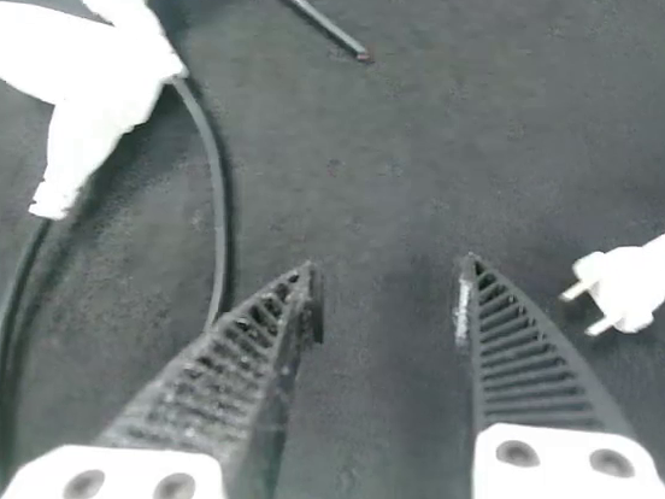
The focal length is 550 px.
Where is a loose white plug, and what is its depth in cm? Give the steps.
Location: (625, 282)
Edge pixels: (625, 247), (648, 323)
Apparent size = sqrt((648 - 625)^2 + (323 - 247)^2) = 79 px
Physical size: about 2.2 cm
Distance = focal length * physical size / apparent size = 550 * 2.2 / 79 = 15.3 cm
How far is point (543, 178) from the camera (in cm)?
17.8
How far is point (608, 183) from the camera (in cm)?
17.8
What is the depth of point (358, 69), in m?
0.189
